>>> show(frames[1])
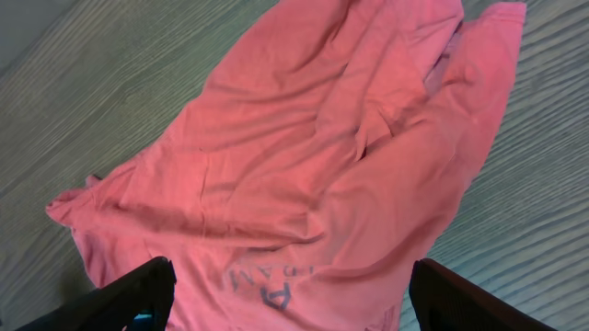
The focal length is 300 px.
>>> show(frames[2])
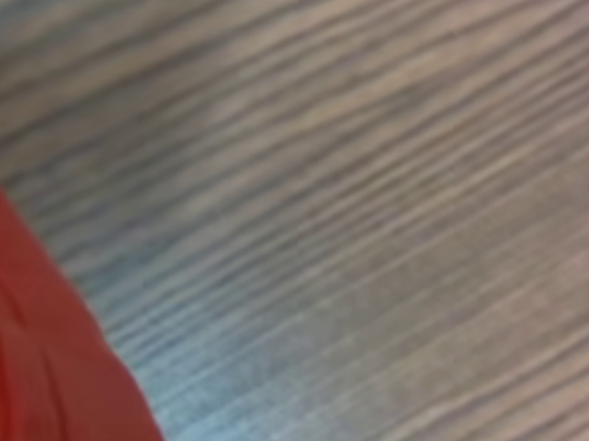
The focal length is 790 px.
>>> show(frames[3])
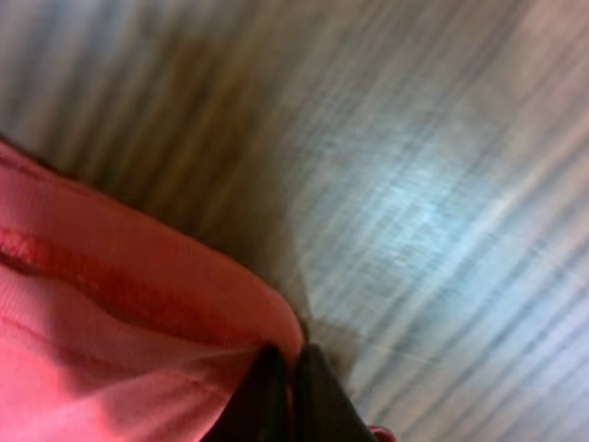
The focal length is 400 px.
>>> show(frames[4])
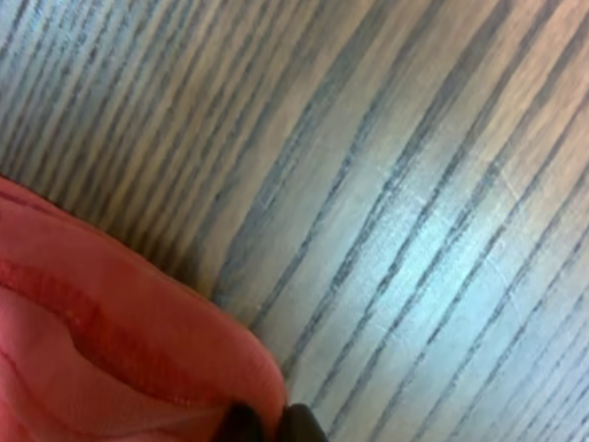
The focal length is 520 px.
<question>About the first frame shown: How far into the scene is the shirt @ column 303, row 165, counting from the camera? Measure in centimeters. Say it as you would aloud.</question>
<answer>thirty-three centimetres</answer>
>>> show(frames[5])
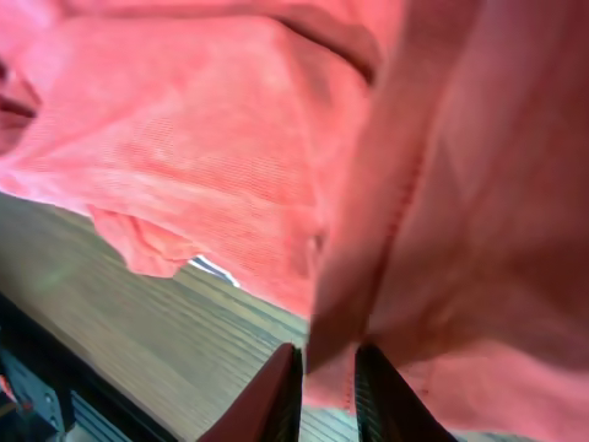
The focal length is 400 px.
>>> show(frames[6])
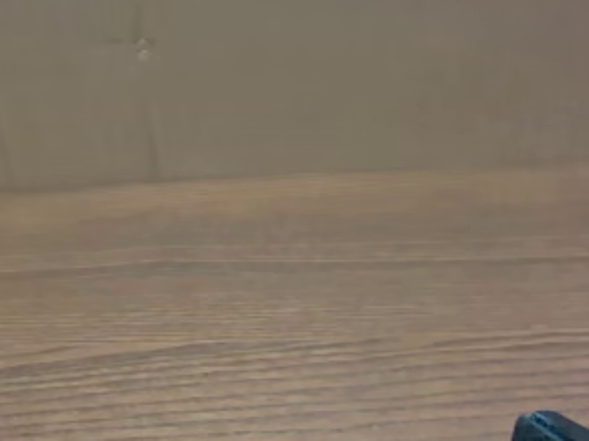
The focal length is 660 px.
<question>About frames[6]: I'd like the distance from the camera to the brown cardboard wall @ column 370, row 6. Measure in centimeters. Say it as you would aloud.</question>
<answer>fifty-seven centimetres</answer>
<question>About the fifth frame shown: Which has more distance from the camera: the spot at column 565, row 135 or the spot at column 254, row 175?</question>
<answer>the spot at column 254, row 175</answer>
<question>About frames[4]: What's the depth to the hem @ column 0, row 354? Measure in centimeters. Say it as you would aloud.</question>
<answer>ten centimetres</answer>
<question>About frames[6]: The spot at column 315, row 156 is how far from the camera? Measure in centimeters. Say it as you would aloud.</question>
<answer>sixty-three centimetres</answer>
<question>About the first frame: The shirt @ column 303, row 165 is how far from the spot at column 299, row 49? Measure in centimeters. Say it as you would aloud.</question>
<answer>thirteen centimetres</answer>
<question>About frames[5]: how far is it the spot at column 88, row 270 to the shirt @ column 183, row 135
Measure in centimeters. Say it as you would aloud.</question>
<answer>nineteen centimetres</answer>
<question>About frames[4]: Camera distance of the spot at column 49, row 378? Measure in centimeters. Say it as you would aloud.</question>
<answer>ten centimetres</answer>
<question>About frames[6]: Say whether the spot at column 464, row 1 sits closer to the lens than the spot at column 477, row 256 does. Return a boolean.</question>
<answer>false</answer>
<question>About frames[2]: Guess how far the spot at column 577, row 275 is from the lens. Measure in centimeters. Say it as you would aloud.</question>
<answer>twenty-five centimetres</answer>
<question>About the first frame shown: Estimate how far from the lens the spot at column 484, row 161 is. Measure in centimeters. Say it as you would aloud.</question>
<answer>twenty-eight centimetres</answer>
